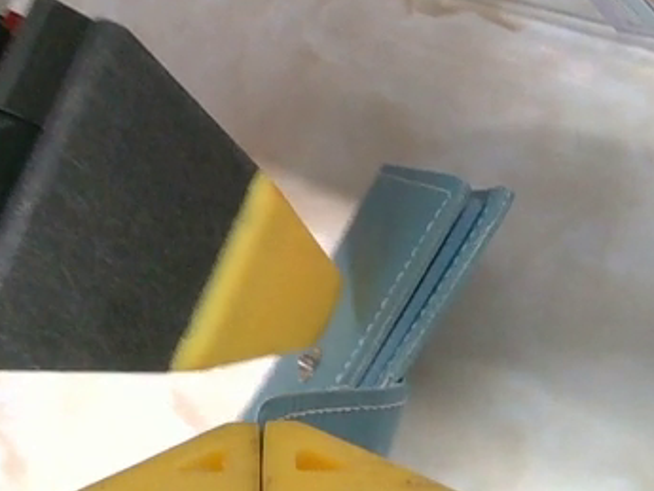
| distance camera to the teal card holder at pixel (x=408, y=258) | 6.6 in |
| z offset the spot at pixel (x=389, y=27) from the spot at pixel (x=560, y=232) | 1.4 in |
| estimated depth of the spot at pixel (x=279, y=234) | 4.9 in |
| depth reading for the spot at pixel (x=31, y=355) | 4.4 in |
| range the teal card holder at pixel (x=408, y=258) to the spot at pixel (x=327, y=99) | 3.6 in |
